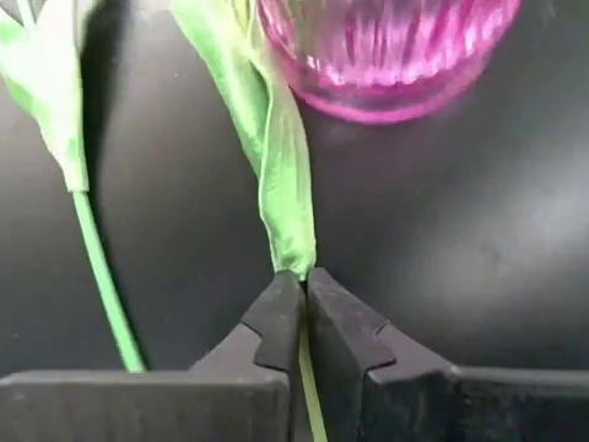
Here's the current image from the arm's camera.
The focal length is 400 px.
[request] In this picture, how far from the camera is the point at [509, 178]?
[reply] 95 millimeters.
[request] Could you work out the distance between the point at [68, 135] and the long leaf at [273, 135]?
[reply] 61 millimeters.
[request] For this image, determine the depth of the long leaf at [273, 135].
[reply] 102 millimeters.
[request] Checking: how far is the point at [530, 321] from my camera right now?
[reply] 92 millimeters.
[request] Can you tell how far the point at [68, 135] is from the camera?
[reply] 112 millimeters.
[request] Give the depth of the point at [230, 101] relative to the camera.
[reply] 108 millimeters.
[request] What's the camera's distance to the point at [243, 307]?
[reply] 103 millimeters.
